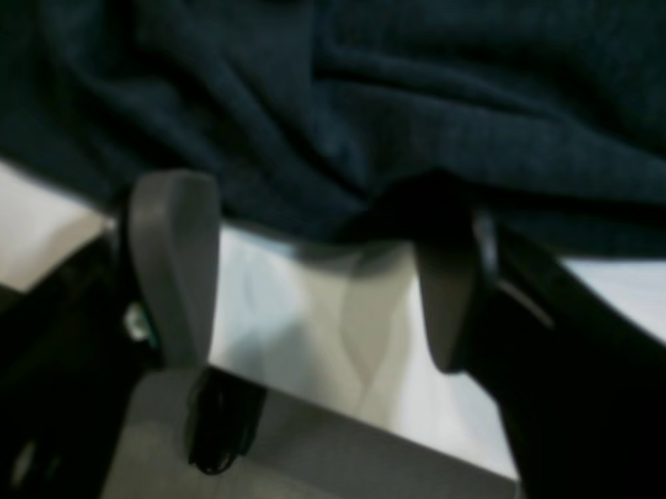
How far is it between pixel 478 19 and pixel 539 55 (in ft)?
0.052

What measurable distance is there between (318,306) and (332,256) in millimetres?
14

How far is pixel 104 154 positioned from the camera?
0.381ft

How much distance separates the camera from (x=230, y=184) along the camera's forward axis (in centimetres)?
11.3

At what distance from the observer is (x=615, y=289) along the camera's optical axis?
115 mm

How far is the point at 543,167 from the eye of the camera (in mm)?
100

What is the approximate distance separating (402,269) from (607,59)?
0.067 meters

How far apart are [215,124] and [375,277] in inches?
2.22

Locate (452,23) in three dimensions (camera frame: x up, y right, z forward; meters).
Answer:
(0.051, 0.027, 0.105)

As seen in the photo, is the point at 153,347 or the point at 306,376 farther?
the point at 306,376

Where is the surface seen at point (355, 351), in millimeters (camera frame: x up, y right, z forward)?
(-27, 6, 123)

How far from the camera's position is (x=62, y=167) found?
0.122 meters

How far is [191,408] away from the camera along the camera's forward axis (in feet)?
2.907

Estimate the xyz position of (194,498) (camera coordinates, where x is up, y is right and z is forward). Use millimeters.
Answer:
(-495, -277, 909)

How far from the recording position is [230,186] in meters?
0.113

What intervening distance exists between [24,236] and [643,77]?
168 millimetres

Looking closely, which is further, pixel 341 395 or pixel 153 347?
pixel 341 395

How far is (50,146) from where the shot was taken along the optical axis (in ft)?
0.405

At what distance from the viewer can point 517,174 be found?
0.331ft

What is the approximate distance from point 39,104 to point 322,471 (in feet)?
2.948
